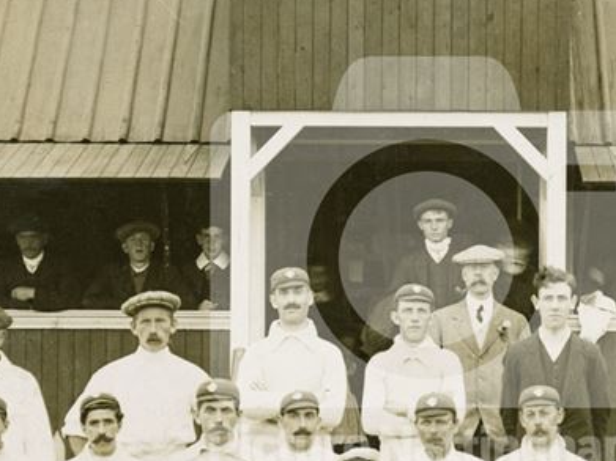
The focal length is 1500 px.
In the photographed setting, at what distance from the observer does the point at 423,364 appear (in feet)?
29.0

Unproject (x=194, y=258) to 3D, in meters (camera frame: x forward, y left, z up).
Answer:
(14.61, 1.09, -0.27)

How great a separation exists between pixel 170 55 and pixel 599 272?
178 inches

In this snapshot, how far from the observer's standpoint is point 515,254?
1166cm

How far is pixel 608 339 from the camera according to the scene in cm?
1235

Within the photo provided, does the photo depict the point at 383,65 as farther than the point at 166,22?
No

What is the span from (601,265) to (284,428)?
602cm

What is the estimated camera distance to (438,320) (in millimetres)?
9469

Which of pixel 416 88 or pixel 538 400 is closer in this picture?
pixel 538 400

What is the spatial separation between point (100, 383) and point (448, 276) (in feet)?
11.2

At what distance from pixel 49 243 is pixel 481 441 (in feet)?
19.4

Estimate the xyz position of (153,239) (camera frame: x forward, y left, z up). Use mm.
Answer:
(12871, 1300, -82)

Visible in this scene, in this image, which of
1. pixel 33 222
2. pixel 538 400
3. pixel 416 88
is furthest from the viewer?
pixel 33 222

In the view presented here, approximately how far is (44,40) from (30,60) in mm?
317

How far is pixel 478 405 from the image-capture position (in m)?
9.22

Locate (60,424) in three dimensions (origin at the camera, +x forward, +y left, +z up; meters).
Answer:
(12.89, 2.08, -1.64)

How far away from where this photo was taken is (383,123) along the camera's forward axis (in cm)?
1176

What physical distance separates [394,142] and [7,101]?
11.7ft

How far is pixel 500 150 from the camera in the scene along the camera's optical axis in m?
13.8

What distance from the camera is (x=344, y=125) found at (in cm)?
1187

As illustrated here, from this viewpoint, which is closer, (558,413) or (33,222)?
(558,413)

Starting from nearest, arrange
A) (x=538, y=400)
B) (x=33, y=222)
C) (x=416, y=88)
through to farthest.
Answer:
(x=538, y=400) → (x=416, y=88) → (x=33, y=222)

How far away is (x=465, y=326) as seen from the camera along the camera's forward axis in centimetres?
945
